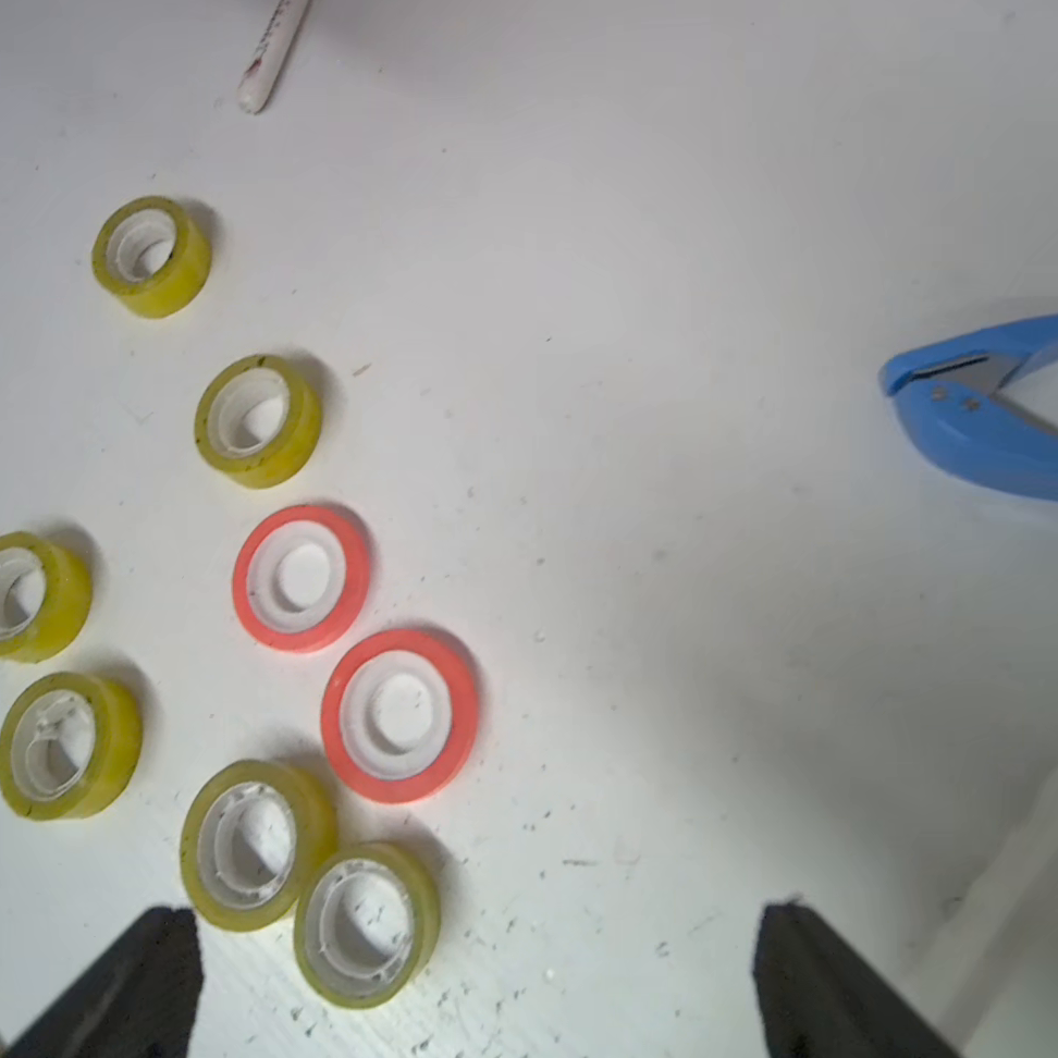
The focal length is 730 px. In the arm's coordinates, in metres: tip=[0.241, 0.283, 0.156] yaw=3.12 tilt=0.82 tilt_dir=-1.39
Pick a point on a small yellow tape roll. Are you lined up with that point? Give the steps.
Small yellow tape roll: pixel (260, 823)
Spot straight below the gripper: (565, 861)
Error right in the picture ≈ -0.105 m
Error up in the picture ≈ 0.009 m
Picture right, in the arm's axes = (cos(yaw), sin(yaw)) = (cos(3.12), sin(3.12)) = (-1.000, 0.022)
Picture up, in the arm's axes = (-sin(yaw), cos(yaw)) = (-0.022, -1.000)
Move = error right · picture right + error up · picture up = -0.105 · (-1.000, 0.022) + 0.009 · (-0.022, -1.000) = (0.105, -0.011) m
Goal = tip + move = (0.241, 0.283) + (0.105, -0.011) = (0.346, 0.272) m
Length of the move = √(0.105² + (-0.011)²) = 0.106 m
Lined up (within 0.02 m)? 0.106 ≥ 0.02, so no
